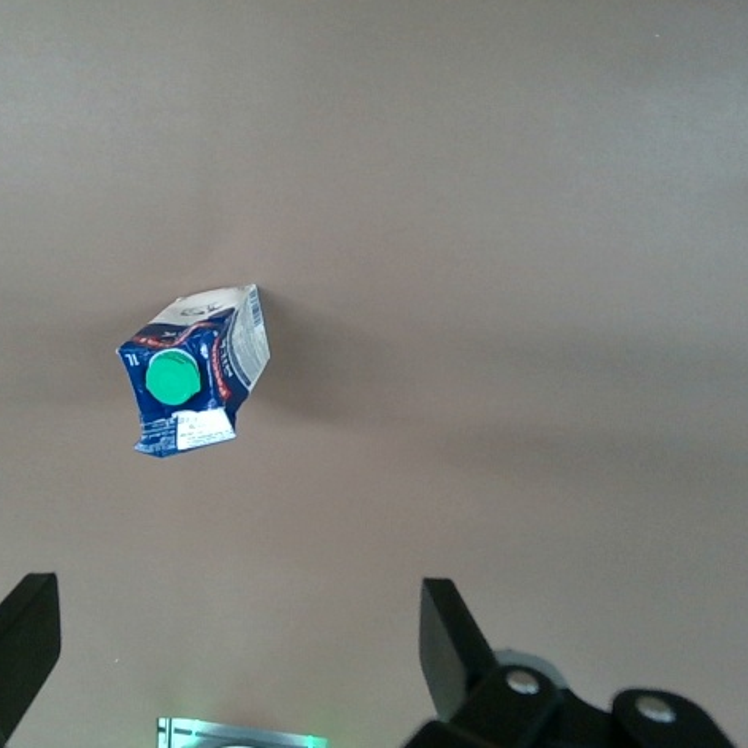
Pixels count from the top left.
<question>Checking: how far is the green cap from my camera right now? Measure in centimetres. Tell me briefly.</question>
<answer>The camera is 37.7 centimeters from the green cap.</answer>
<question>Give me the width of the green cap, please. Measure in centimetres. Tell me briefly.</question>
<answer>Maybe 3.3 centimeters.</answer>
